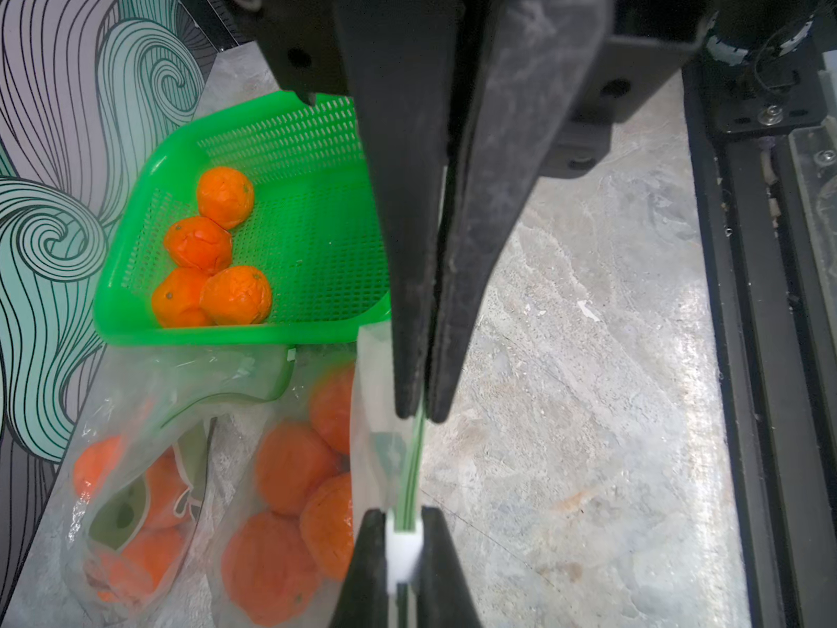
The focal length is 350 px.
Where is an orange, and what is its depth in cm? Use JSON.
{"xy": [270, 574], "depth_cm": 27.5}
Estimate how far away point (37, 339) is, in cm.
47.1
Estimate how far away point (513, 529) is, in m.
0.269
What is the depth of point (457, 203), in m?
0.063
